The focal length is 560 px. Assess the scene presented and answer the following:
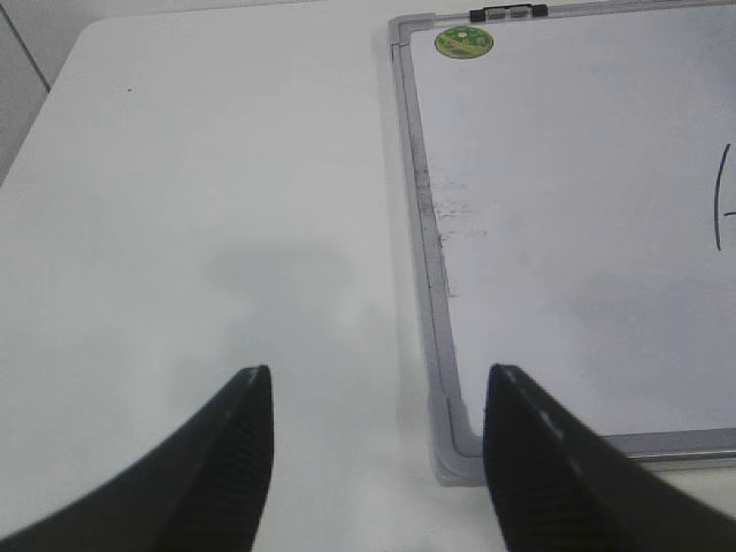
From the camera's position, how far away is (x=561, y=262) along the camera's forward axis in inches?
14.92

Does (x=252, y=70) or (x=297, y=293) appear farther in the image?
(x=252, y=70)

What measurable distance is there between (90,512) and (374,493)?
25.4 cm

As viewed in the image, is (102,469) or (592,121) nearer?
(102,469)

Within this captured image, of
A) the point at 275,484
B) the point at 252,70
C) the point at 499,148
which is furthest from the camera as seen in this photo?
the point at 252,70

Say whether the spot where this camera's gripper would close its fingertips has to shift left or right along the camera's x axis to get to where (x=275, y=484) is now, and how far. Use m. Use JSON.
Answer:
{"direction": "left", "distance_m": 0.052}

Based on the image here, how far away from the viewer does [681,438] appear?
305 mm

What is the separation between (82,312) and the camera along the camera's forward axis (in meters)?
0.388

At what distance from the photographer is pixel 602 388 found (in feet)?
1.065

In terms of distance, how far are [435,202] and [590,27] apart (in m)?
0.273

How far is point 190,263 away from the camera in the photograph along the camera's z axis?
407 millimetres

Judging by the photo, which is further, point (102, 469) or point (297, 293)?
point (297, 293)

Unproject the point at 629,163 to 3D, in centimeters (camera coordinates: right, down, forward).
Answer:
(19.8, -7.1, 43.1)

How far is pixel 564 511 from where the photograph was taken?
77 mm

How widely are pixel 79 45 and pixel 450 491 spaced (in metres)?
0.575

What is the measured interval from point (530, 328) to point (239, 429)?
285mm

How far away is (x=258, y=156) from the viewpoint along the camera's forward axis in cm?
47.4

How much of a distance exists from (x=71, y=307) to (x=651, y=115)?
0.463m

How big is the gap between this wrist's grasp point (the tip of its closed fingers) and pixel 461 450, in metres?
0.206

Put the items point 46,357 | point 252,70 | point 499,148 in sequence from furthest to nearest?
1. point 252,70
2. point 499,148
3. point 46,357

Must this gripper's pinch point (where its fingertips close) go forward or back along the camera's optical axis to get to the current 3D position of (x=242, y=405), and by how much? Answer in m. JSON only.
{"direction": "back", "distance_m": 0.023}

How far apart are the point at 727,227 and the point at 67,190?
496mm

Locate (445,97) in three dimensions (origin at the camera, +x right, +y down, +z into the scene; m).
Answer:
(0.068, -0.140, 0.496)

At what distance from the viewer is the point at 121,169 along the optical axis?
47.5 centimetres

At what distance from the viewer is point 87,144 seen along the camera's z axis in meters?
0.499

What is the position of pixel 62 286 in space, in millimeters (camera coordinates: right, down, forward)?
(-215, 21, 402)

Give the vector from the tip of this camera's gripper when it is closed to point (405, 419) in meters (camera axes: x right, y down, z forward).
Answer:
(0.019, 0.061, 0.205)
